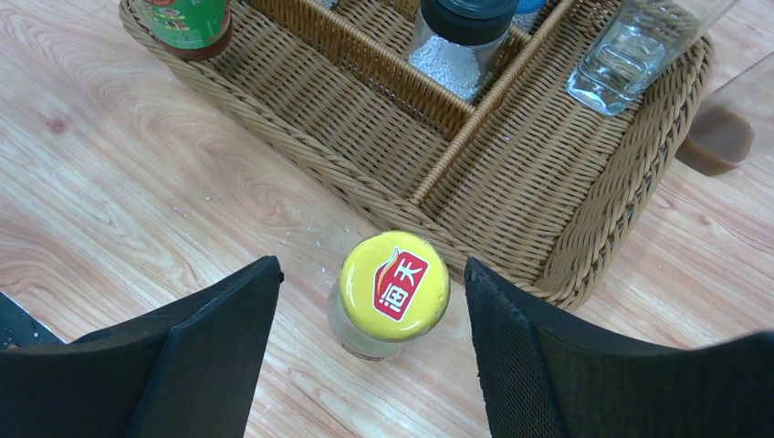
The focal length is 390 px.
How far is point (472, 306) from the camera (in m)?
0.134
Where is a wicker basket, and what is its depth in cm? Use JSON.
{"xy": [514, 175], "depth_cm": 32.8}
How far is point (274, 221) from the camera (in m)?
0.310
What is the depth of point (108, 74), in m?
0.338
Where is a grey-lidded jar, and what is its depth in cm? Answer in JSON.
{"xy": [460, 26], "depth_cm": 24.6}
